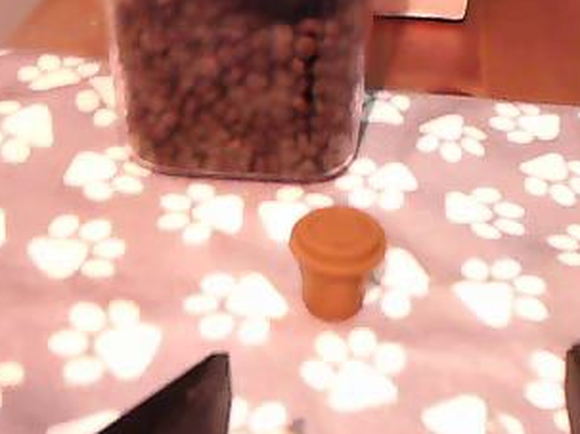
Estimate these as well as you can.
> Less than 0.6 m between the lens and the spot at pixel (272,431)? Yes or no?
Yes
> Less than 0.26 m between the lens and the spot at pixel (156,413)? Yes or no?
Yes
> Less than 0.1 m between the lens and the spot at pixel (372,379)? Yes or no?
No
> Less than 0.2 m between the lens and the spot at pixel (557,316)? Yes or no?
No
